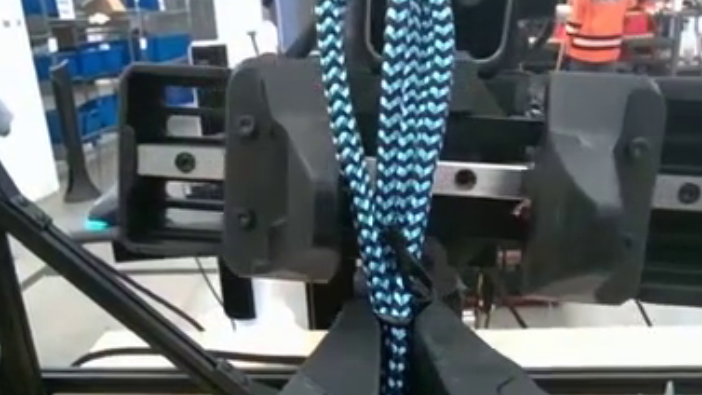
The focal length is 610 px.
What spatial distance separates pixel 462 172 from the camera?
0.569 ft

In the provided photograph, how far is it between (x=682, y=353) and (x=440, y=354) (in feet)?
2.22

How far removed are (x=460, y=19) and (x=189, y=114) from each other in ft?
0.29

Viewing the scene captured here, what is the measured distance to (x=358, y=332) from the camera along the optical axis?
0.09 m

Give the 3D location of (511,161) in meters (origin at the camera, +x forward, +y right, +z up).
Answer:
(0.178, 0.046, 0.010)

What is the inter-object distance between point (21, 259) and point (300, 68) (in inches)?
18.90

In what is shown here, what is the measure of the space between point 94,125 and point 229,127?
17.269 feet

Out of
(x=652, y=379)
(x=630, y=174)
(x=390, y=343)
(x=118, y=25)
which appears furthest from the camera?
(x=118, y=25)

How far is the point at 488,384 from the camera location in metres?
0.07

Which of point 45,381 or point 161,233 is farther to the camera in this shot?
point 45,381

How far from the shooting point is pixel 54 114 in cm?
422.6

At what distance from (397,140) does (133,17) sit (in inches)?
210.39

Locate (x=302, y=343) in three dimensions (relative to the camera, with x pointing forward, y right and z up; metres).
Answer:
(0.678, -0.056, -0.166)

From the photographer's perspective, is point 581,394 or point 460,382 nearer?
point 460,382

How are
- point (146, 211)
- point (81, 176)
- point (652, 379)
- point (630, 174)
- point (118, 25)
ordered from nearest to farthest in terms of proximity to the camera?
point (630, 174), point (146, 211), point (652, 379), point (81, 176), point (118, 25)

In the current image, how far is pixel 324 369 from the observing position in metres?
0.08

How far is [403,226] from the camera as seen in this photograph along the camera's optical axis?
0.10m

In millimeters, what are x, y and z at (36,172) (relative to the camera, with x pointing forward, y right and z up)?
(3905, -2096, 167)

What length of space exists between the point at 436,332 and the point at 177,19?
5.40 m

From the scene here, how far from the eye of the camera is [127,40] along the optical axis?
496.8cm

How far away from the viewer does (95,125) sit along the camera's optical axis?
4966mm

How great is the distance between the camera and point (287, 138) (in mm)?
146
